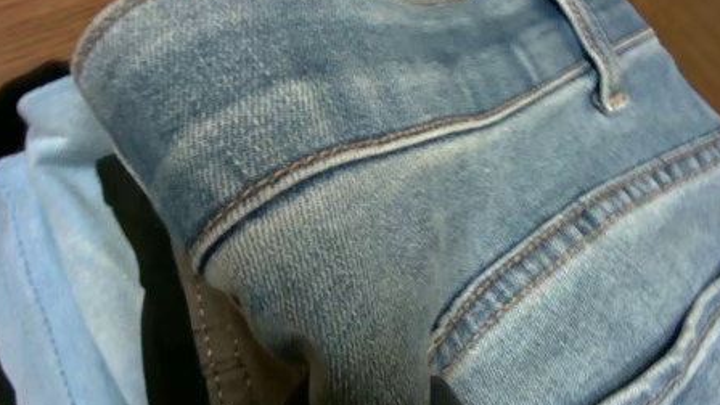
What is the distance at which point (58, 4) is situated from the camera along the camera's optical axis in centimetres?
18.9

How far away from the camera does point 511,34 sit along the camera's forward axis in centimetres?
14.8

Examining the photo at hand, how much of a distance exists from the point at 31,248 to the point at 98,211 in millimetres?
19

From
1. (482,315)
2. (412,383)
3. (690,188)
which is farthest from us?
(690,188)

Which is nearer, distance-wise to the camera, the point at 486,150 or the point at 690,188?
the point at 486,150

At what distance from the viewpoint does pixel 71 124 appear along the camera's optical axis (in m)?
0.127

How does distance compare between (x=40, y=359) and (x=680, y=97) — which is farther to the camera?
(x=680, y=97)

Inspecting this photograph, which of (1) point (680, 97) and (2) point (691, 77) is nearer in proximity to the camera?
(1) point (680, 97)

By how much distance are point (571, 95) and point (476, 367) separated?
0.085 meters

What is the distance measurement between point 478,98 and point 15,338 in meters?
0.127

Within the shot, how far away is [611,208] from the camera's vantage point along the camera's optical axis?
0.138m

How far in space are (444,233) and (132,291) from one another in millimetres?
74

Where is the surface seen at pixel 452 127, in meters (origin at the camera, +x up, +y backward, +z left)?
(0.018, -0.123, -0.022)

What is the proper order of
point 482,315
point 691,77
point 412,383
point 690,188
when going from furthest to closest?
point 691,77 → point 690,188 → point 482,315 → point 412,383

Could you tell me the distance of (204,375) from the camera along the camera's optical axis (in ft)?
0.373

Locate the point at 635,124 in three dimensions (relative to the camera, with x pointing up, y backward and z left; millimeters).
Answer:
(23, -154, -83)

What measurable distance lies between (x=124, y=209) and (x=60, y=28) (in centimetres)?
9.8

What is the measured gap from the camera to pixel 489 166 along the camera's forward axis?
5.02 inches

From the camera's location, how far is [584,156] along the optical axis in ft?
0.471

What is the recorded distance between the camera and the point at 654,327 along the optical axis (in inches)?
5.00

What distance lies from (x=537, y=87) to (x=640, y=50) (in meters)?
0.047

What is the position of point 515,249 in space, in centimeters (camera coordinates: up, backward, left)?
(-1.1, -12.4, -3.7)

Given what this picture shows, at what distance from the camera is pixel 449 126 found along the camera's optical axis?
122mm
